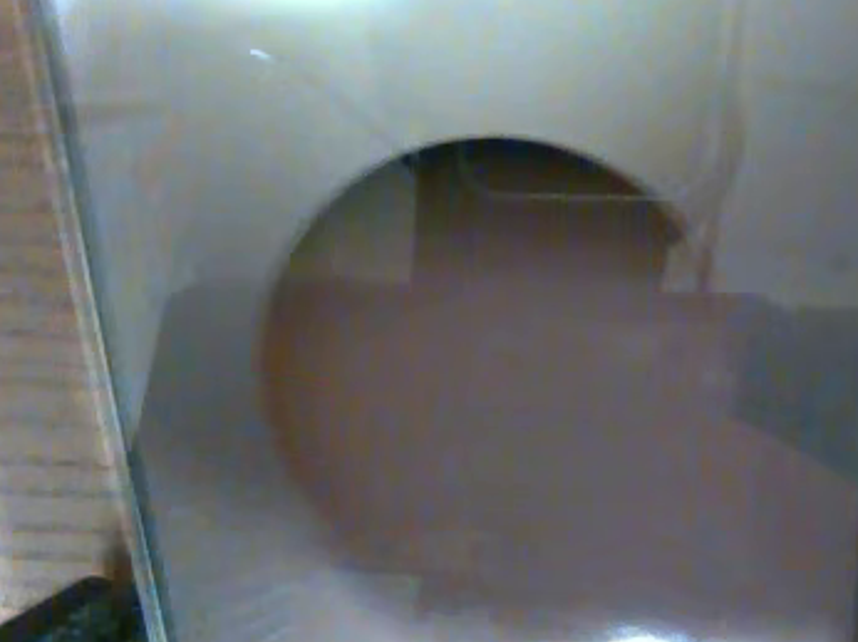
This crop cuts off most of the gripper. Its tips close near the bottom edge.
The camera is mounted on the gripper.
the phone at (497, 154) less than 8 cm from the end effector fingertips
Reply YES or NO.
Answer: YES
